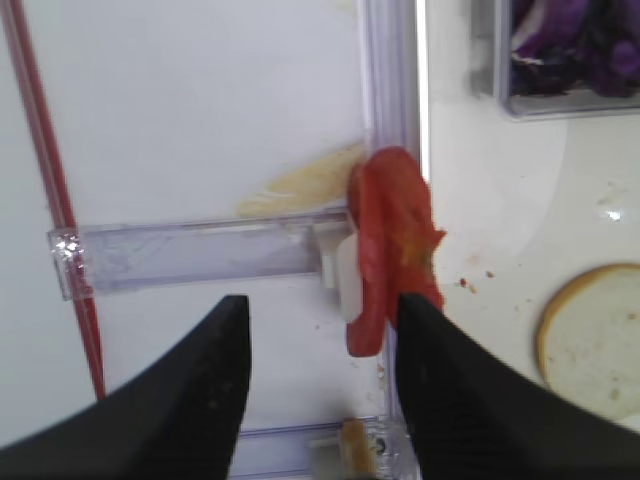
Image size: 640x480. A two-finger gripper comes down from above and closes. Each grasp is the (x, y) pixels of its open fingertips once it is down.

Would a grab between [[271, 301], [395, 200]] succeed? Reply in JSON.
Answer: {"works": false, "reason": "finger_hits_object"}

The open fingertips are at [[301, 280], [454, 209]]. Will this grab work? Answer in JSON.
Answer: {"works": true}

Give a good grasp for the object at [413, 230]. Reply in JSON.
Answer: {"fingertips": [[298, 269], [455, 222]]}

